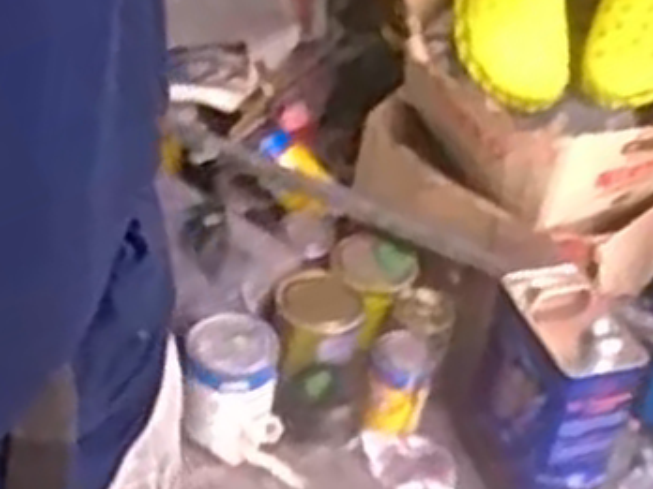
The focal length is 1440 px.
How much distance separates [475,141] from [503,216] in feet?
0.30

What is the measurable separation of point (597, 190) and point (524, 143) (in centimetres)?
10.5

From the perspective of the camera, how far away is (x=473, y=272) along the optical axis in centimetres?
178.4

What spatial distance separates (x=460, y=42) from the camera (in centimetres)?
163.0

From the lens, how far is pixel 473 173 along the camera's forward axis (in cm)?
166.9

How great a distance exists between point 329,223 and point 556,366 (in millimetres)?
416

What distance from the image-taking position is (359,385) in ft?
5.54

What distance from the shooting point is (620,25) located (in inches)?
63.88

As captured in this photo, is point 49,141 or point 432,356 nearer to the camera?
point 49,141

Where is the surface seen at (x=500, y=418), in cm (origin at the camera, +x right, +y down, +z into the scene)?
(19.9, 20.0, 164.4)

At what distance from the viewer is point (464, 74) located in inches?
64.20

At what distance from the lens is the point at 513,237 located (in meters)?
1.65

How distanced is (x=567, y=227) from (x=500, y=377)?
189 mm

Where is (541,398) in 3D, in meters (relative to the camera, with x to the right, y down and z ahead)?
(0.241, 0.173, 1.610)

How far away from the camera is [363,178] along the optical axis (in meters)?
1.84

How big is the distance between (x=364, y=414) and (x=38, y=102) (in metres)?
1.37

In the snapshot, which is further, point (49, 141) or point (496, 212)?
point (496, 212)

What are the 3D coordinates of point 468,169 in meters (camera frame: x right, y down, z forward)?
(0.165, -0.087, 1.673)

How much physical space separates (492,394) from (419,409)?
0.308 feet

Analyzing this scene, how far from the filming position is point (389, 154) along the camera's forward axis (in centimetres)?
179.0
